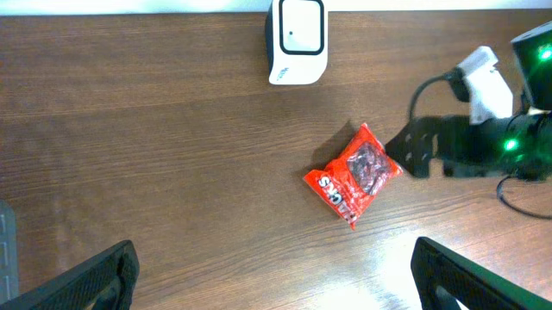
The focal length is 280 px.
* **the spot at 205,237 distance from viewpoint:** 41.7 cm
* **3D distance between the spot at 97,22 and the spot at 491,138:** 53.7 cm
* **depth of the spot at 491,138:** 26.4 cm
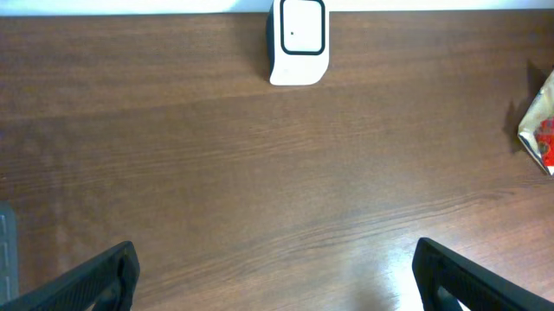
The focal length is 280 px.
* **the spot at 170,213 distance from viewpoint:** 41.0 cm
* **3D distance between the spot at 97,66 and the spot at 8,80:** 11.0 cm
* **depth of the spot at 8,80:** 38.1 cm
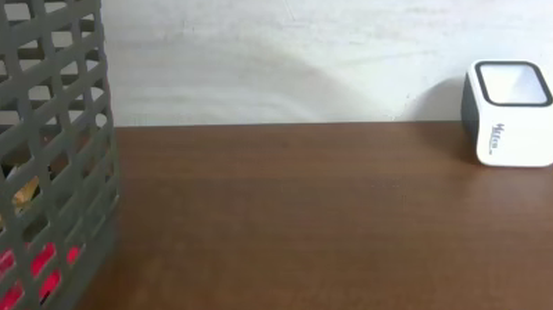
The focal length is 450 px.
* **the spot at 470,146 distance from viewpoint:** 55.8 cm
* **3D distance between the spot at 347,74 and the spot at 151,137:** 27.9 cm
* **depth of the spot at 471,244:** 38.8 cm
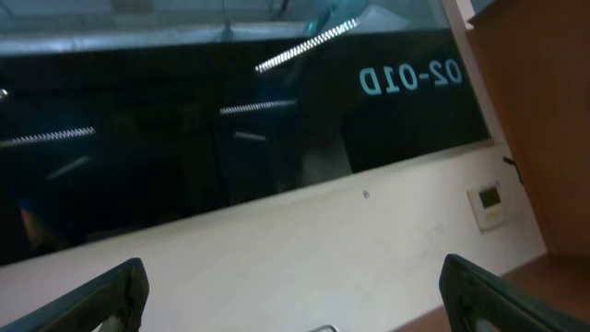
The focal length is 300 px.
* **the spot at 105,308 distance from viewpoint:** 7.5 cm
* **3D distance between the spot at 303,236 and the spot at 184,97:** 42.8 cm
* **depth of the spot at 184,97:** 69.5 cm
